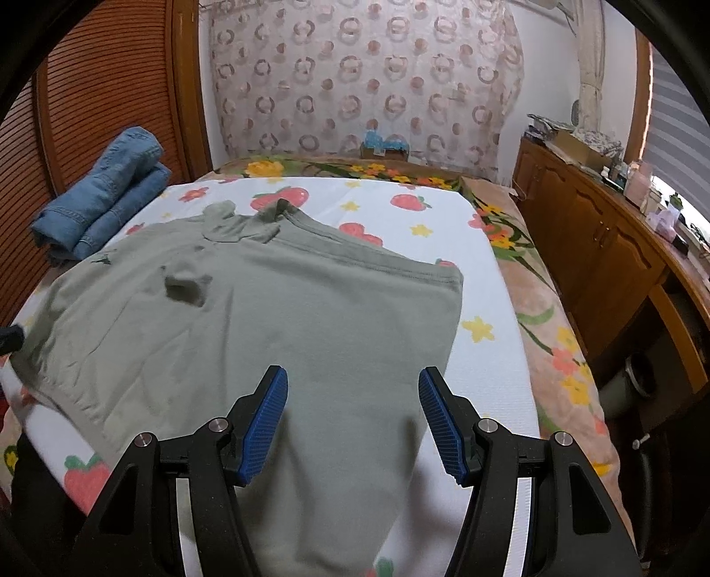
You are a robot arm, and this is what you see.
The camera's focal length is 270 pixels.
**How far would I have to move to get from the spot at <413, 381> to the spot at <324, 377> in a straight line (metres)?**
0.056

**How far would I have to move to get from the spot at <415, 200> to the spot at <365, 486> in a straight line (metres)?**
0.352

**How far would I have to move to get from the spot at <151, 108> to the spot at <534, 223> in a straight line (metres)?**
2.116

